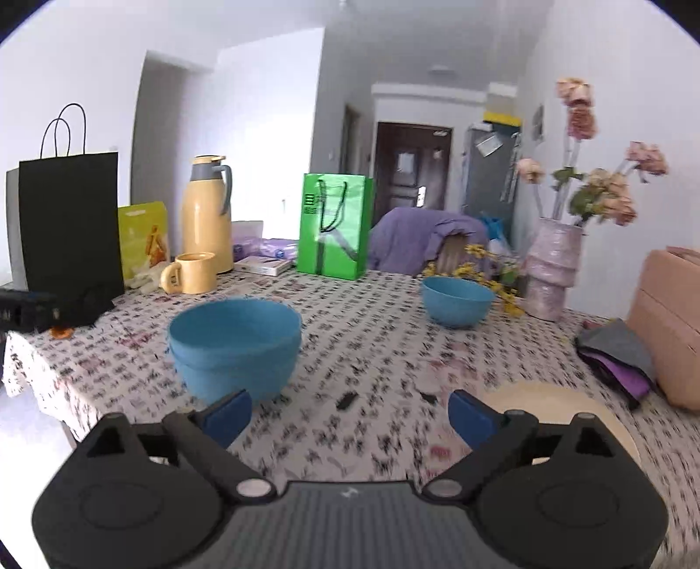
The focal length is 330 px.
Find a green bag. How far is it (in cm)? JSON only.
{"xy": [336, 202], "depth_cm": 77.4}
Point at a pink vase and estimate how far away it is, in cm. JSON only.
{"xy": [555, 251], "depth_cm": 61.5}
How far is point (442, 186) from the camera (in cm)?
447.5
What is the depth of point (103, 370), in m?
0.345
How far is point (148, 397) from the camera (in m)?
0.318
